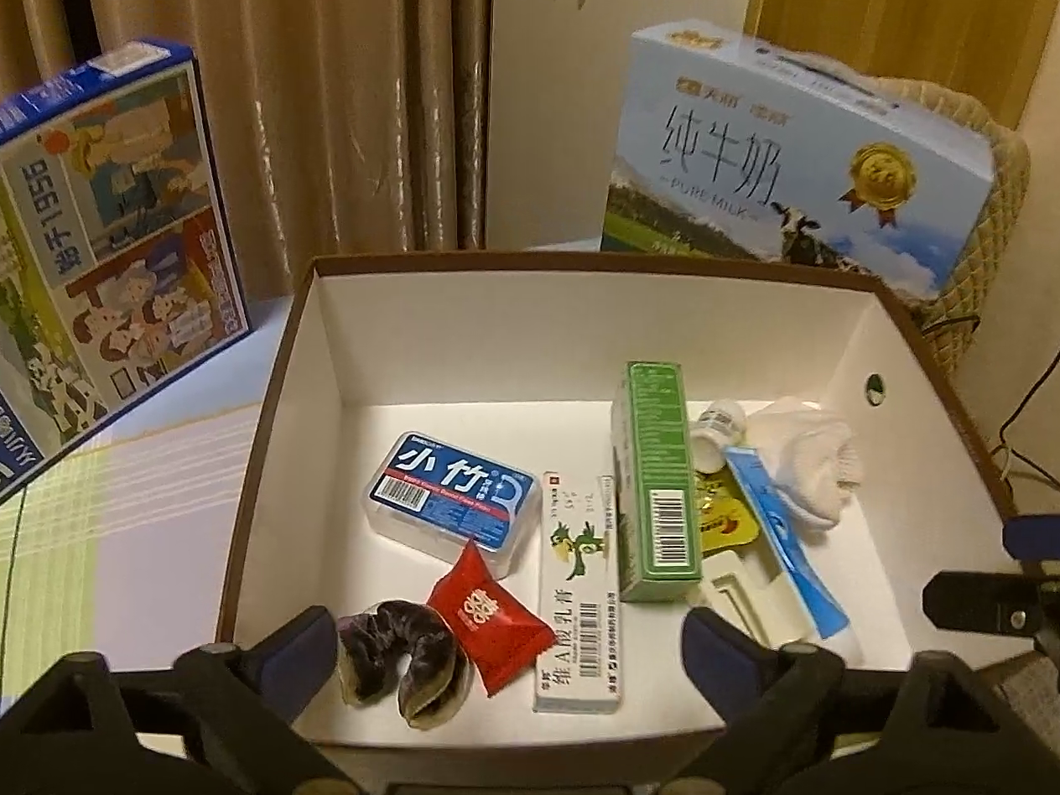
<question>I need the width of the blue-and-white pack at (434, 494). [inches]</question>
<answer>2.3 inches</answer>
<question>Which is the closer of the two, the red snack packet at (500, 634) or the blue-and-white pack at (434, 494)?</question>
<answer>The red snack packet</answer>
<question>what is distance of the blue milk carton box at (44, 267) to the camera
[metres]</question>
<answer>0.272 metres</answer>
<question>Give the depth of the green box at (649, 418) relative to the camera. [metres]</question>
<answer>0.301 metres</answer>
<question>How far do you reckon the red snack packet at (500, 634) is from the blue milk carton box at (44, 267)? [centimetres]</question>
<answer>32.5 centimetres</answer>
